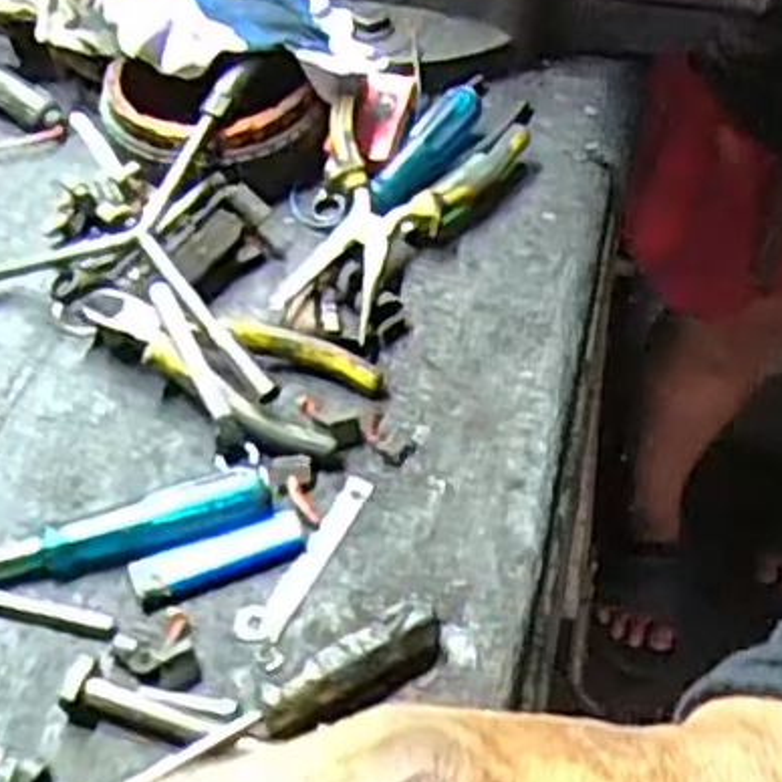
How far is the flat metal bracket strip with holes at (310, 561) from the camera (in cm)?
57.0
